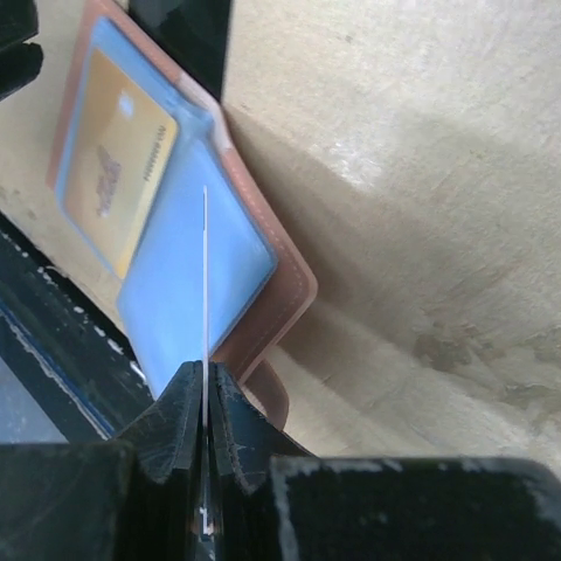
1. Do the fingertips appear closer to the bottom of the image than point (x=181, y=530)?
No.
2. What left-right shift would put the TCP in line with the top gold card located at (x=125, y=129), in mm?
Roughly 32mm to the left for the top gold card located at (x=125, y=129).
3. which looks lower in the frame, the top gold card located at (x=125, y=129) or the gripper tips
The gripper tips are lower in the frame.
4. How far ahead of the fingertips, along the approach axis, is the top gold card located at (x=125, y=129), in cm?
Something like 9.8cm.
